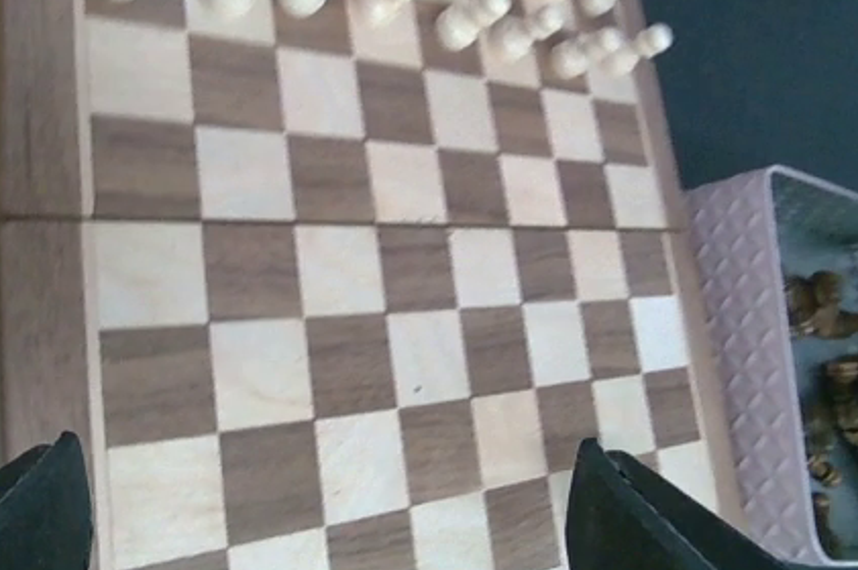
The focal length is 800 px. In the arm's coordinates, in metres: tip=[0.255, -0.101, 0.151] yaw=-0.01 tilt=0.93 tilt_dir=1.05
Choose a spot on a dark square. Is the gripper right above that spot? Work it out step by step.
Dark square: pixel (145, 159)
Where the gripper would land: (60, 488)
Error right in the picture ≈ 0.013 m
Error up in the picture ≈ 0.087 m
Picture right, in the arm's axes = (cos(yaw), sin(yaw)) = (cos(-0.01), sin(-0.01)) = (1.000, -0.010)
Picture up, in the arm's axes = (-sin(yaw), cos(yaw)) = (0.010, 1.000)
Move = error right × picture right + error up × picture up = 0.013 × (1.000, -0.010) + 0.087 × (0.010, 1.000) = (0.014, 0.087) m
Target = tip + move = (0.255, -0.101) + (0.014, 0.087) = (0.269, -0.014) m
Length of the move = √(0.014² + 0.087²) = 0.088 m
Lined up (within 0.02 m)? 0.088 ≥ 0.02, so no
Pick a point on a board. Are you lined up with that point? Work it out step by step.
Board: pixel (331, 271)
Where the gripper would land: (60, 488)
Error right in the picture ≈ 0.075 m
Error up in the picture ≈ 0.065 m
Picture right, in the arm's axes = (cos(yaw), sin(yaw)) = (cos(-0.01), sin(-0.01)) = (1.000, -0.010)
Picture up, in the arm's axes = (-sin(yaw), cos(yaw)) = (0.010, 1.000)
Move = error right × picture right + error up × picture up = 0.075 × (1.000, -0.010) + 0.065 × (0.010, 1.000) = (0.076, 0.064) m
Target = tip + move = (0.255, -0.101) + (0.076, 0.064) = (0.331, -0.037) m
Length of the move = √(0.076² + 0.064²) = 0.099 m
Lined up (within 0.02 m)? 0.099 ≥ 0.02, so no
